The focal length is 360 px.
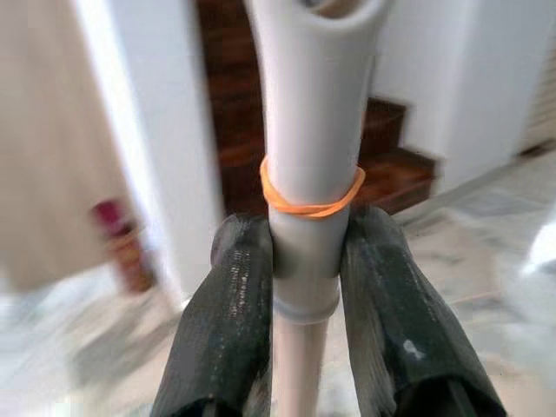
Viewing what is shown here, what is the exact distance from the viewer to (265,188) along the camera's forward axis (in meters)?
0.08

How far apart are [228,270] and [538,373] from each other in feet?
3.42

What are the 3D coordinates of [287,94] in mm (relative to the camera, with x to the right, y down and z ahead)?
(2, -21, 65)

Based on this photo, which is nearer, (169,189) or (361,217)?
(361,217)

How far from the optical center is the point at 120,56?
0.66 m

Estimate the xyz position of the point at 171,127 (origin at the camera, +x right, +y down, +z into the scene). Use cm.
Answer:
(-23.1, -17.2, 76.6)

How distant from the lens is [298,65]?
62 millimetres

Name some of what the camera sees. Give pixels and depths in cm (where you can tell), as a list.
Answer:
- handle (312, 130): 6.7 cm
- orange rubber band (311, 209)

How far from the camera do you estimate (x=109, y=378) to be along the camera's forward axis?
2.884ft

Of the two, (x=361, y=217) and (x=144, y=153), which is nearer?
(x=361, y=217)

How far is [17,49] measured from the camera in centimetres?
85.5

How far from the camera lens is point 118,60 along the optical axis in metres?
0.67

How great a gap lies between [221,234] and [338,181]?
35 mm

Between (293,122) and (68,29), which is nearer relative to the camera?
(293,122)

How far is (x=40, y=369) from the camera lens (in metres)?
0.91

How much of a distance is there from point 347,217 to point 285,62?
0.124 ft

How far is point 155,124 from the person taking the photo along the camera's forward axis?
0.75 metres
